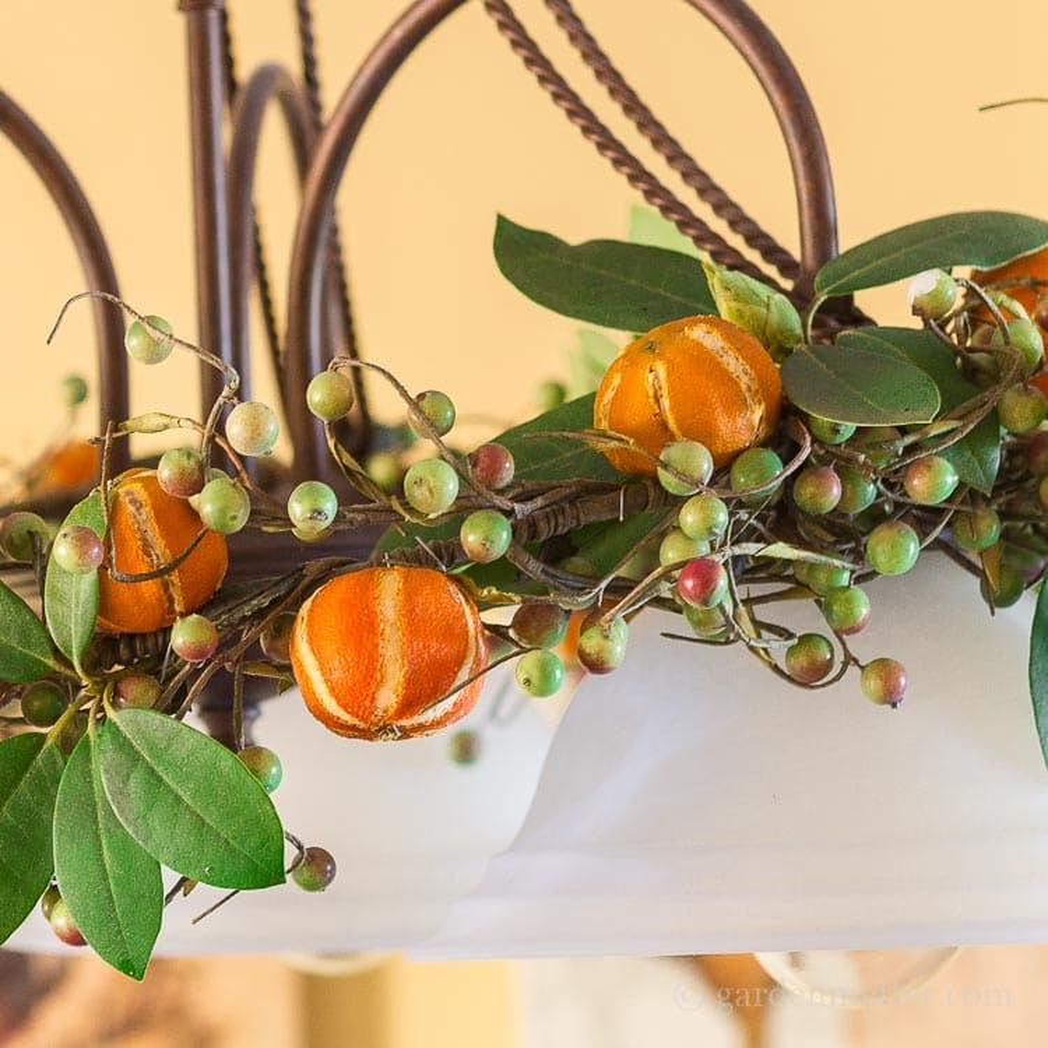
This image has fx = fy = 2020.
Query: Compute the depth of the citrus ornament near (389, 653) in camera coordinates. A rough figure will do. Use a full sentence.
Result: The citrus ornament near (389, 653) appears at a camera distance of 55 cm.
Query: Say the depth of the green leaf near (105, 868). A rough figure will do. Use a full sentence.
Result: The green leaf near (105, 868) appears at a camera distance of 56 cm.
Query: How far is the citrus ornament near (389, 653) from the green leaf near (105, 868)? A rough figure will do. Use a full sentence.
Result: The straight-line distance between the citrus ornament near (389, 653) and the green leaf near (105, 868) is 10 cm.
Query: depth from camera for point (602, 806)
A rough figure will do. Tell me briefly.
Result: Point (602, 806) is at a depth of 64 cm.
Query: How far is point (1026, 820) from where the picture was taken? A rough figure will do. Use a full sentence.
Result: From where the picture was taken, point (1026, 820) is about 62 cm away.
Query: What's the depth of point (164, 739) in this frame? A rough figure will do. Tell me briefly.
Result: Point (164, 739) has a depth from the camera of 56 cm.
